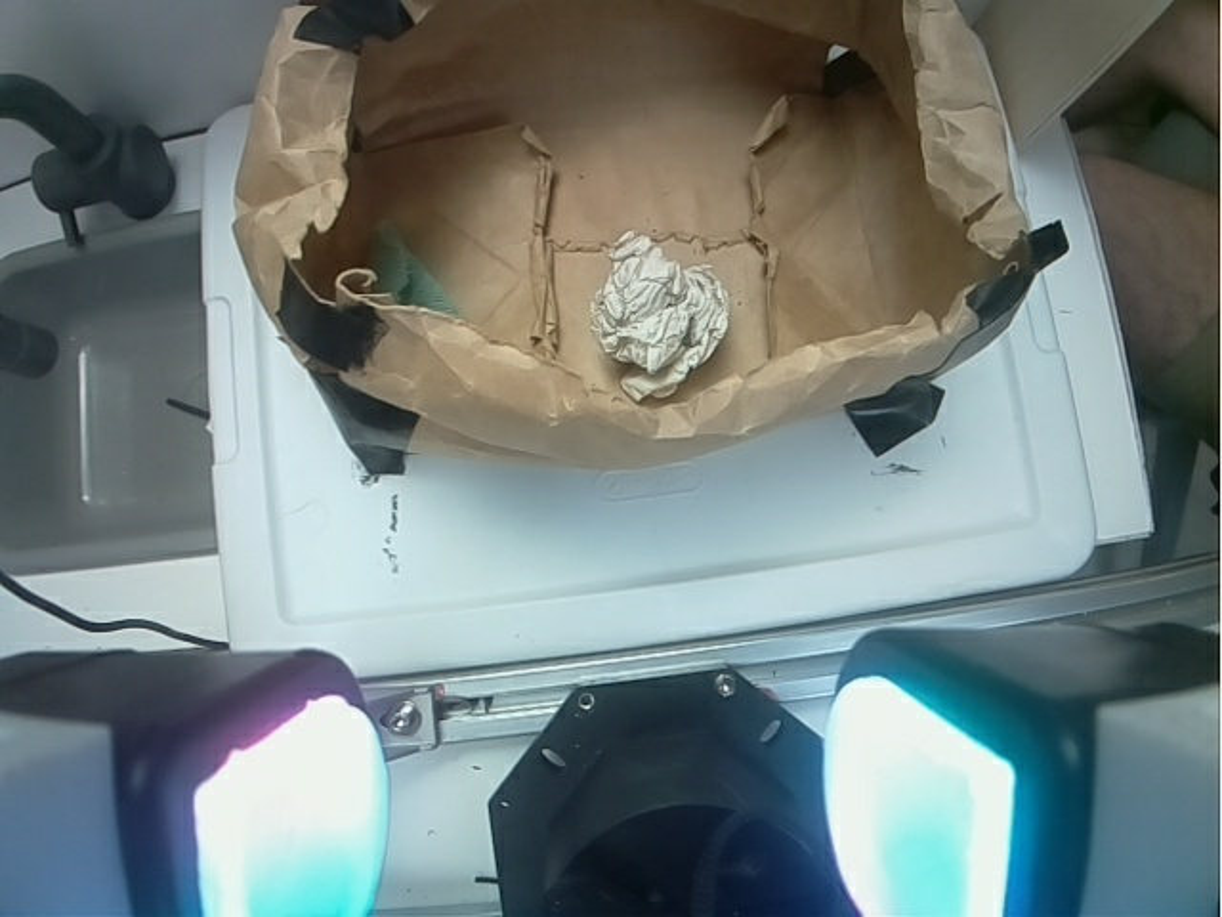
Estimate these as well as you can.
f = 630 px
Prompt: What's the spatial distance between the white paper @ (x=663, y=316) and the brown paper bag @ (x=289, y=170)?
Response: About 15.0cm.

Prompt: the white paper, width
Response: About 5.9cm.

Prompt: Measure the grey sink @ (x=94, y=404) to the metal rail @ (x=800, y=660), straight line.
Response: About 45.2cm.

